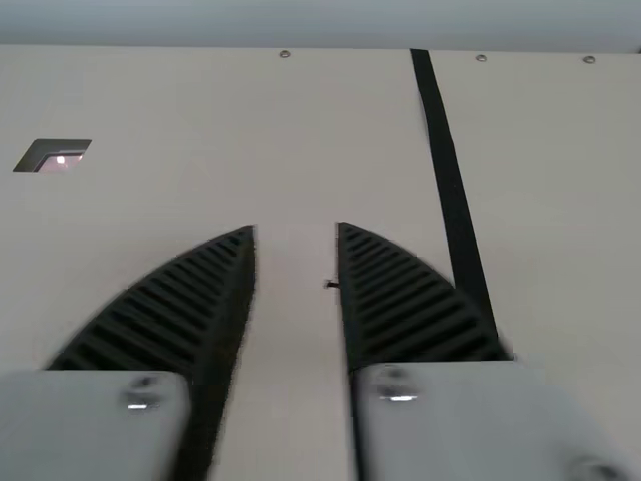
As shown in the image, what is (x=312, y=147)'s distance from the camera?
40.5 cm

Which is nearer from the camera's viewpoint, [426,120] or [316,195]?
[316,195]

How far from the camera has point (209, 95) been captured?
46.2cm

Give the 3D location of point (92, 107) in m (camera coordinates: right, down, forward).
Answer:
(-0.265, -0.153, 0.451)

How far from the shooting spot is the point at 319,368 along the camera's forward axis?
26.8 cm

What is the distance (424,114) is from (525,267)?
208 mm

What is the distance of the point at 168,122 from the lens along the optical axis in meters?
0.433

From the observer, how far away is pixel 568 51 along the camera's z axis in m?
0.555

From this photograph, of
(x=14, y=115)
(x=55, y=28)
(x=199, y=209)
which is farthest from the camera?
(x=55, y=28)

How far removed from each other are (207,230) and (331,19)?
1.212 feet

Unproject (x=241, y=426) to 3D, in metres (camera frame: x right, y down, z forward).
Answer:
(-0.050, 0.117, 0.246)

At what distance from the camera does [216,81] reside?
1.577 ft

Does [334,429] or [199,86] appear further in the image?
[199,86]

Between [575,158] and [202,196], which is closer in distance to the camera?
[202,196]

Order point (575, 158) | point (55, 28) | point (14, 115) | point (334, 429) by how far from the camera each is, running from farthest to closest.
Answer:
point (55, 28) > point (14, 115) > point (575, 158) > point (334, 429)

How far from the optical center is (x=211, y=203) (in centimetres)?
36.0

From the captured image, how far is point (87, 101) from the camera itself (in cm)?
45.7

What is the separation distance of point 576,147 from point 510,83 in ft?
0.400

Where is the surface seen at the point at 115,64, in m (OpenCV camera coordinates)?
(-0.266, -0.227, 0.504)

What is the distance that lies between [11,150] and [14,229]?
11.8 centimetres

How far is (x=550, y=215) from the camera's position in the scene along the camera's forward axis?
34.9 cm
